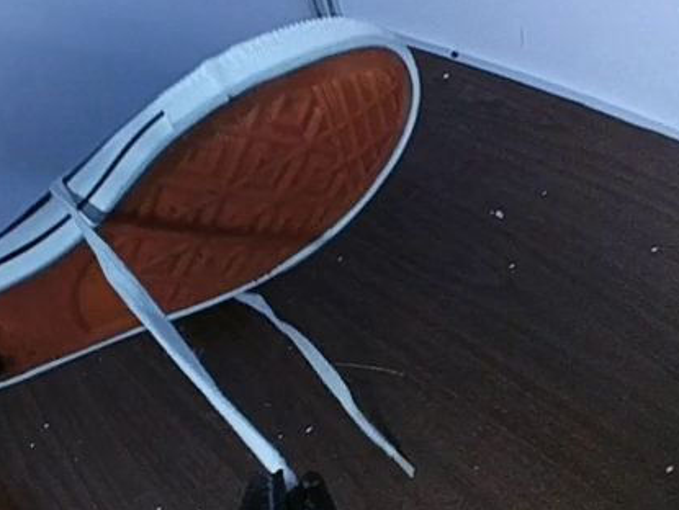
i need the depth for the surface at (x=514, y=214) 46.4 centimetres
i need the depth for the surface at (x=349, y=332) 43.0 centimetres
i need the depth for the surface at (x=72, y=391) 44.5 centimetres
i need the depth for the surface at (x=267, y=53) 15.8 centimetres
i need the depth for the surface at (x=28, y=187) 56.4 centimetres
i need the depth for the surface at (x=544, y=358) 37.9 centimetres
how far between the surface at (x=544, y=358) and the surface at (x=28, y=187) 55.6 centimetres
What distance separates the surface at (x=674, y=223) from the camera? 41.6 centimetres
